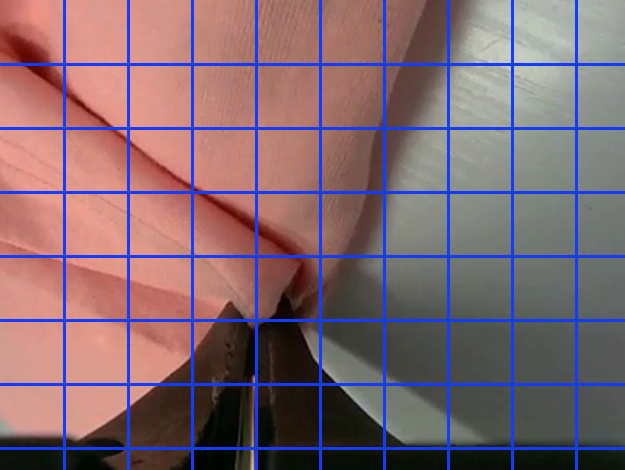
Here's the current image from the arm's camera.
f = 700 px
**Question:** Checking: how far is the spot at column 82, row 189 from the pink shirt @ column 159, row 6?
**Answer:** 51 millimetres

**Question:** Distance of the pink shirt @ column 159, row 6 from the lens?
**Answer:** 115 millimetres

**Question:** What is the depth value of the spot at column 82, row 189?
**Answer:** 150 millimetres

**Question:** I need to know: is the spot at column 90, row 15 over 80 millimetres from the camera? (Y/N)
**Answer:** Y

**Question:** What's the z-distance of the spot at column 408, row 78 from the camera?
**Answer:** 101 millimetres

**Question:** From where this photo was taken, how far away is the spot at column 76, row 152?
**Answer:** 145 millimetres

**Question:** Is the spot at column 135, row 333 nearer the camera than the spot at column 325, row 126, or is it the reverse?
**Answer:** the spot at column 325, row 126

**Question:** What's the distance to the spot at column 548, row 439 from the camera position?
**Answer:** 118 millimetres

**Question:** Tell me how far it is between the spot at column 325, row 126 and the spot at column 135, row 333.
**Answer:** 79 millimetres

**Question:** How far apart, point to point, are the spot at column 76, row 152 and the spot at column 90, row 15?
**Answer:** 30 millimetres

